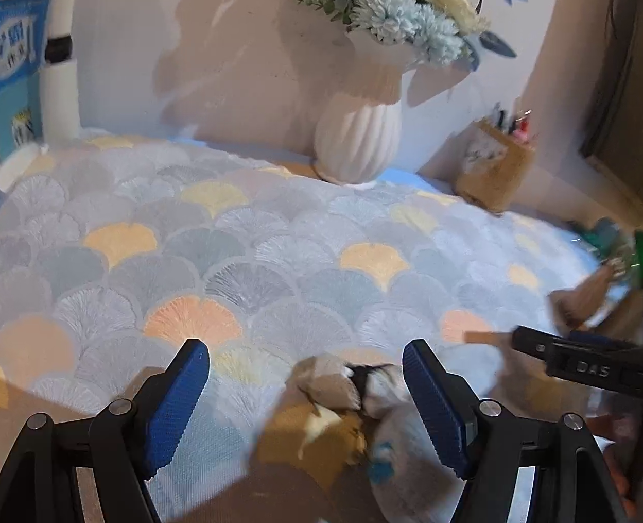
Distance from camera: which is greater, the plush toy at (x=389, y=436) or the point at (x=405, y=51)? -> The point at (x=405, y=51), it's more distant.
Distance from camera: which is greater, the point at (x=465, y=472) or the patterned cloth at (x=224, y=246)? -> The patterned cloth at (x=224, y=246), it's more distant.
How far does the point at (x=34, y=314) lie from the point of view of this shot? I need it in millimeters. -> The depth is 125 mm.
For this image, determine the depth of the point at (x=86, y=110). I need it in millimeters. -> About 283 mm.
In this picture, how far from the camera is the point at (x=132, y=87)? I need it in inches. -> The camera is 11.2 in from the point at (x=132, y=87).
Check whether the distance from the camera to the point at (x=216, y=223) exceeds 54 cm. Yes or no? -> No.
